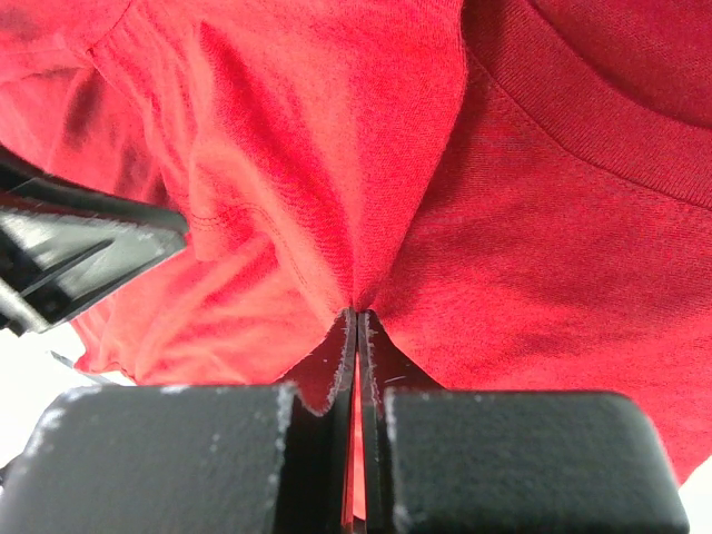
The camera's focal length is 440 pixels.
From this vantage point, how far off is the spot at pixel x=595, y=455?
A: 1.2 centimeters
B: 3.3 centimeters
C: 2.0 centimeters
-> B
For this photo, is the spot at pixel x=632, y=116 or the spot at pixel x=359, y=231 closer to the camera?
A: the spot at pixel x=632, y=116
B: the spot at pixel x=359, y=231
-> A
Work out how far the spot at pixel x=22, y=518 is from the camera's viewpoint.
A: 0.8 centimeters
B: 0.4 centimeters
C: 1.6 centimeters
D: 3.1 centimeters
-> D
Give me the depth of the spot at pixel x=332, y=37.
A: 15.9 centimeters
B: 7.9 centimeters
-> A
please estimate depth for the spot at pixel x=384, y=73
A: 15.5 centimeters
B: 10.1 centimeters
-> A
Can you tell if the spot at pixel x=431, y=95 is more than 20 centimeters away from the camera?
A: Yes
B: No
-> B
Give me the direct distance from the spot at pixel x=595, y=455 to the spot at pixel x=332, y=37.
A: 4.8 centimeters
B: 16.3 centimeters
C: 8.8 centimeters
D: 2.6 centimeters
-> B
